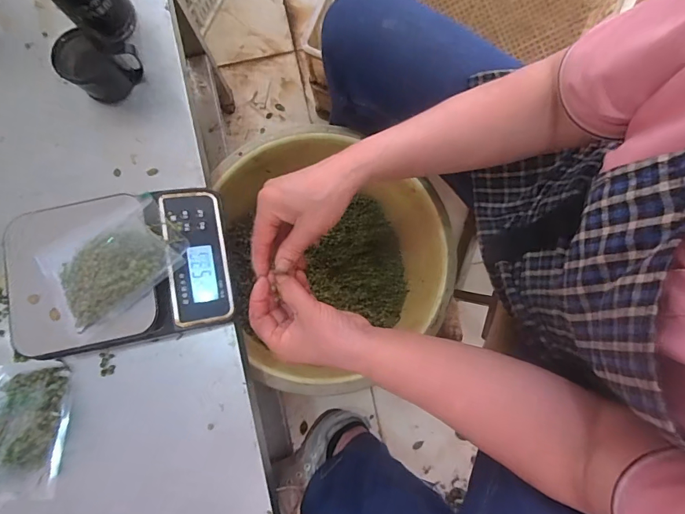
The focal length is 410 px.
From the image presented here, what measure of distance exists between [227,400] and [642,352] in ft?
1.266

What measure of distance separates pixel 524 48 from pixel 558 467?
2.518ft

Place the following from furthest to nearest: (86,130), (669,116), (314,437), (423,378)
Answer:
(314,437) → (86,130) → (423,378) → (669,116)

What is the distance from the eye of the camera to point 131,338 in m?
0.419

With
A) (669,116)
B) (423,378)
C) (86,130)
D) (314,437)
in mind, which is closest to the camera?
(669,116)

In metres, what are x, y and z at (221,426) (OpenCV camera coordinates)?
(-0.130, 0.183, 0.446)

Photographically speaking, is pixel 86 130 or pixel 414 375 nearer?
pixel 414 375

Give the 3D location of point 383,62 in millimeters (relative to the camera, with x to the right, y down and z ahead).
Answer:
(45, -213, 444)

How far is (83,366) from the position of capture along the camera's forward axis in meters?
0.462

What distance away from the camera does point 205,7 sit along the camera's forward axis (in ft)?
3.264

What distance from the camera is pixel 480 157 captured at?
38.9 cm

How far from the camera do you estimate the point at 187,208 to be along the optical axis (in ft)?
1.488

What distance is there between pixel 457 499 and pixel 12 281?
852 millimetres

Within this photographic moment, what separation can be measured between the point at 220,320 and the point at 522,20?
803 millimetres

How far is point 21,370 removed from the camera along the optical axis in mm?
456

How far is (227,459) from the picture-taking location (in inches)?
17.47

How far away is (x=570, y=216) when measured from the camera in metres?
0.371

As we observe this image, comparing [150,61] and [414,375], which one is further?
[150,61]

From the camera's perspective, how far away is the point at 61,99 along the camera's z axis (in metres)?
0.510

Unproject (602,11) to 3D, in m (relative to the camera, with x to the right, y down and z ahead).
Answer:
(0.449, -0.423, 0.685)

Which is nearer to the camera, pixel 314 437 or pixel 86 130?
pixel 86 130

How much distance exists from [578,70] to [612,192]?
0.340 feet

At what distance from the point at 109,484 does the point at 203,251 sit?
0.266 meters
